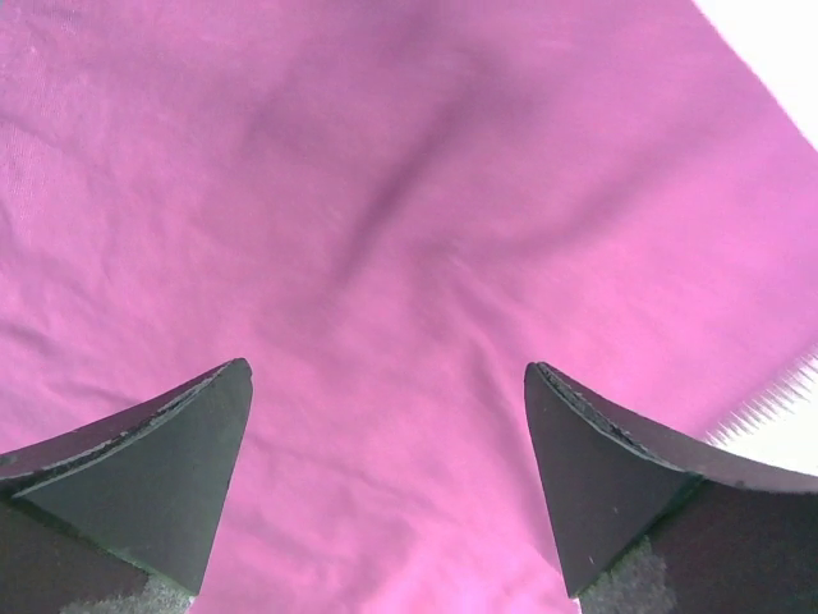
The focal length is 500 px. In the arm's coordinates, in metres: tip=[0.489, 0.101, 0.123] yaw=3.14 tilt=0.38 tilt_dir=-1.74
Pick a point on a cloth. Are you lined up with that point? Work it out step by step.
Cloth: at (390, 201)
Spot straight below the gripper: (385, 245)
Error right in the image ≈ 0.002 m
Error up in the image ≈ 0.022 m
Image right, in the arm's axes = (cos(yaw), sin(yaw)) = (cos(3.14), sin(3.14)) = (-1.000, 0.002)
Image up, in the arm's axes = (-sin(yaw), cos(yaw)) = (-0.002, -1.000)
Move = error right × image right + error up × image up = 0.002 × (-1.000, 0.002) + 0.022 × (-0.002, -1.000) = (-0.002, -0.022) m
Target = tip + move = (0.489, 0.101) + (-0.002, -0.022) = (0.487, 0.079) m
Length of the move = √((-0.002)² + (-0.022)²) = 0.022 m
Lined up (within 0.02 m)? 0.022 ≥ 0.02, so no
